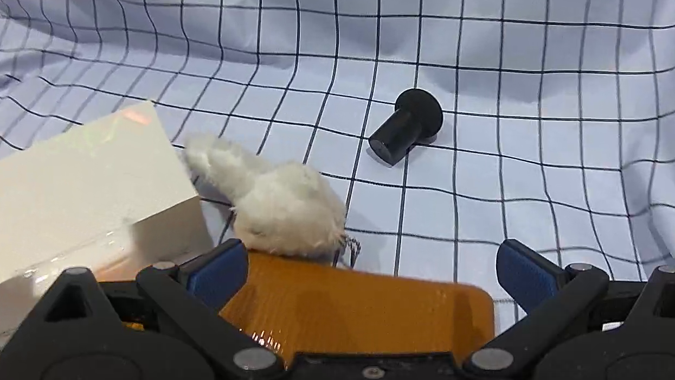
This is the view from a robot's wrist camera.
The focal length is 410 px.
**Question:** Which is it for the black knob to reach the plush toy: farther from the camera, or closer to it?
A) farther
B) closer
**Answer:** B

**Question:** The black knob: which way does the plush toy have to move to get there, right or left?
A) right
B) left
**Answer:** A

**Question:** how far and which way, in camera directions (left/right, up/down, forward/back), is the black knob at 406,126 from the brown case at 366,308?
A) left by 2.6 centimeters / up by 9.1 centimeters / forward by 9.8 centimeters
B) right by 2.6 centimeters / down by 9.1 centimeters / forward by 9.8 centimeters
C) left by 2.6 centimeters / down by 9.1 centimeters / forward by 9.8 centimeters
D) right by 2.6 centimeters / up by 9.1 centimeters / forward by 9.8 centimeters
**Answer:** D

